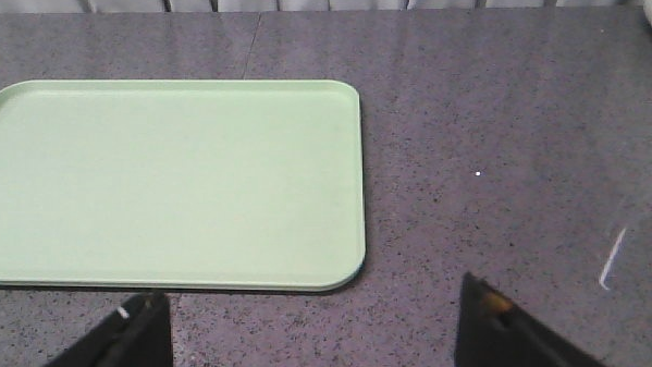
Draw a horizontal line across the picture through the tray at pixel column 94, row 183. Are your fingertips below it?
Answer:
yes
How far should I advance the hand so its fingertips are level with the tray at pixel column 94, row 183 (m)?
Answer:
0.330 metres
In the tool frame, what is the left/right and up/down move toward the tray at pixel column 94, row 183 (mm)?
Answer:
left by 181 millimetres, then down by 92 millimetres
